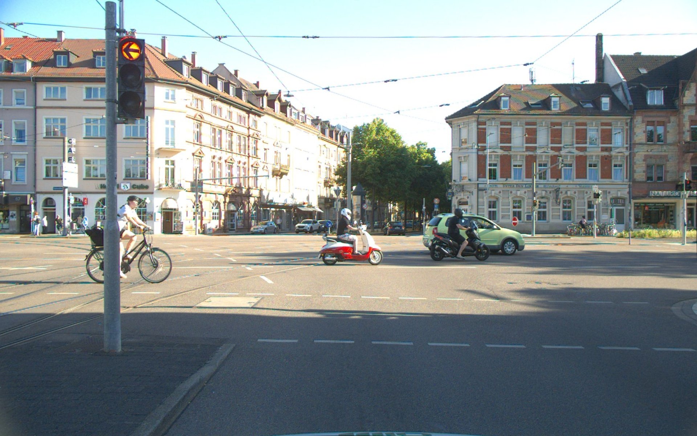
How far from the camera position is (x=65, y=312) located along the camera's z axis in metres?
8.43

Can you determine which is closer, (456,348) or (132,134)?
(456,348)

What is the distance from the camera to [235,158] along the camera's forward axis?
70.2 meters

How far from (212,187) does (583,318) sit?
59.1 metres

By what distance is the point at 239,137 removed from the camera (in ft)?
234

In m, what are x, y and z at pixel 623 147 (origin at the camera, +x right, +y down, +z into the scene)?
(26.72, -6.35, 58.09)

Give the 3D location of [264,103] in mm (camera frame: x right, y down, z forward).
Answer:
(-11930, -14117, 77870)

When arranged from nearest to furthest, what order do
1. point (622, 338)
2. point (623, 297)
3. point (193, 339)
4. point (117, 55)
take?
1. point (117, 55)
2. point (193, 339)
3. point (622, 338)
4. point (623, 297)

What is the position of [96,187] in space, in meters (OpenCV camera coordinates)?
(-25.13, -2.49, 57.04)

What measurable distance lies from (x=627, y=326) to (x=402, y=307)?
11.0ft

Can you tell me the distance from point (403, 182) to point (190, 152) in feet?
80.7

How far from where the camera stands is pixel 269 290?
11.3 meters

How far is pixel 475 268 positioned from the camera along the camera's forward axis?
1658 cm

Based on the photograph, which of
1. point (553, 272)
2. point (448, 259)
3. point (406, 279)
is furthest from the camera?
point (448, 259)

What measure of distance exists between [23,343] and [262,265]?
10187 millimetres

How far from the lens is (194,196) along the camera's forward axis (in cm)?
6063

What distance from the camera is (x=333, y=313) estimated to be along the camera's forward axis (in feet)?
29.1

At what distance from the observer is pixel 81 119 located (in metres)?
57.0

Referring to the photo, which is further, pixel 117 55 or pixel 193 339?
pixel 193 339

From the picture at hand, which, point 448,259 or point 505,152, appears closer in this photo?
point 448,259

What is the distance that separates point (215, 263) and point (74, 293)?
6.66 m

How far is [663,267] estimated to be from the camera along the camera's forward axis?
17388mm

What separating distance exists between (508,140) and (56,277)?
50.4 meters
